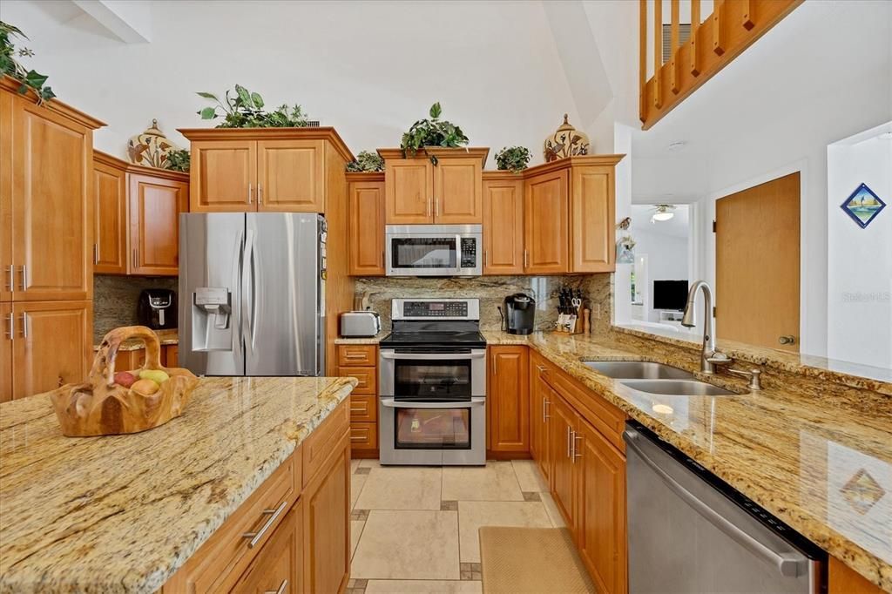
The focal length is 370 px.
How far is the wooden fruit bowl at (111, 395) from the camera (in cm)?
86.7
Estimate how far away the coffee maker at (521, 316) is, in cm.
306.6
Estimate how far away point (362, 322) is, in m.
2.96
